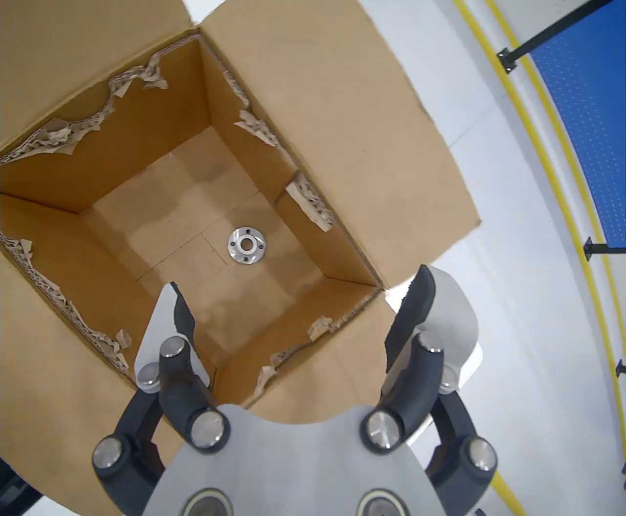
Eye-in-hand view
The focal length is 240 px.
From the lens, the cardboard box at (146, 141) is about 27.2 centimetres away.
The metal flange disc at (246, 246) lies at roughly 35.4 centimetres from the camera.
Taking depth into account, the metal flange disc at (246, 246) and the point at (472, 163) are 148.8 centimetres apart.
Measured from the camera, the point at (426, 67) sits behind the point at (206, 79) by 95.9 centimetres.
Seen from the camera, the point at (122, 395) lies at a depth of 18.5 centimetres.
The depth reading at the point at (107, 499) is 17.9 centimetres.
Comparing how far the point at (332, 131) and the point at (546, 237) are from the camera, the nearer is the point at (332, 131).
